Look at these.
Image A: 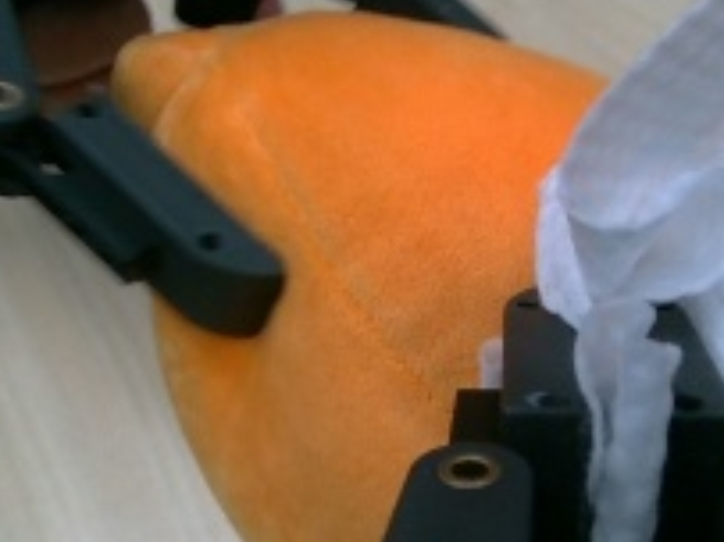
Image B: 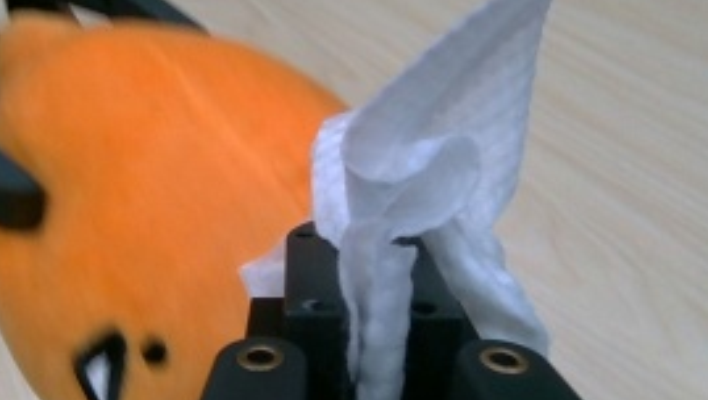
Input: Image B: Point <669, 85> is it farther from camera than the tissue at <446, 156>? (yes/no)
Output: Yes.
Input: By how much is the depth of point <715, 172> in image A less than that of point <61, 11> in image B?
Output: 3.8 inches.
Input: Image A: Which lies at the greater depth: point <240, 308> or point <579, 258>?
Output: Point <240, 308>.
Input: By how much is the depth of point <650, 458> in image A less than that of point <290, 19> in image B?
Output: 10.8 inches.
